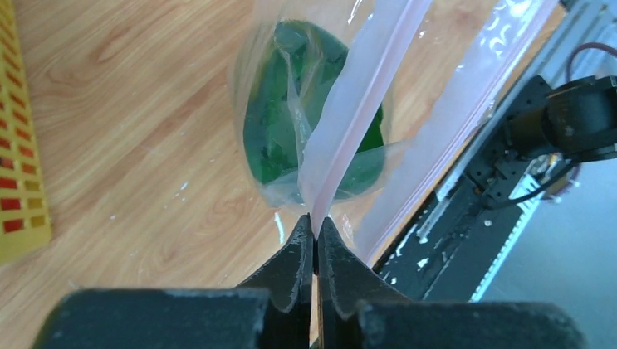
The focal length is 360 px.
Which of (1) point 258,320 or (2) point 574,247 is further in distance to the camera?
(2) point 574,247

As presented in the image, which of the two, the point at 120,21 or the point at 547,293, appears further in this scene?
the point at 547,293

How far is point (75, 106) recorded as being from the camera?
0.35 meters

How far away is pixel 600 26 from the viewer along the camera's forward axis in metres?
0.57

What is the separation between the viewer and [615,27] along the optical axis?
0.58 metres

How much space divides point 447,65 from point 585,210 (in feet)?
0.98

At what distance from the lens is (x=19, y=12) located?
13.66 inches

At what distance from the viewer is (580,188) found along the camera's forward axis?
506 mm

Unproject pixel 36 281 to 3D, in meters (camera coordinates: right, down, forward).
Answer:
(-0.242, 0.096, 0.323)

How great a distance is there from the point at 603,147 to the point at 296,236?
39.1cm

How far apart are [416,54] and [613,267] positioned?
0.43 m

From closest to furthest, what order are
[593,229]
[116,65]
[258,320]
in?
[258,320] → [116,65] → [593,229]

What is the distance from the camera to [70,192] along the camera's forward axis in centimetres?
33.9

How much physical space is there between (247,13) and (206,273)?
28.7 cm

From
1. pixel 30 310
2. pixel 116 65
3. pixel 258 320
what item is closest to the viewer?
pixel 258 320

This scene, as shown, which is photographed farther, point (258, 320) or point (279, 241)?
point (279, 241)

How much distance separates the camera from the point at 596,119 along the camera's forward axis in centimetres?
35.1

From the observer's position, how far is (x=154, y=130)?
1.201ft

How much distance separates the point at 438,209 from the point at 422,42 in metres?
0.22

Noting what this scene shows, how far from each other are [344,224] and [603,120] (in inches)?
11.17

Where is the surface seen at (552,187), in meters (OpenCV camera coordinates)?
(0.342, 0.019, 0.488)

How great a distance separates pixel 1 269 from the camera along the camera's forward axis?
1.041ft

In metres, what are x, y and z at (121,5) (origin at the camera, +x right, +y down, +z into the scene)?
(-0.191, -0.174, 0.373)
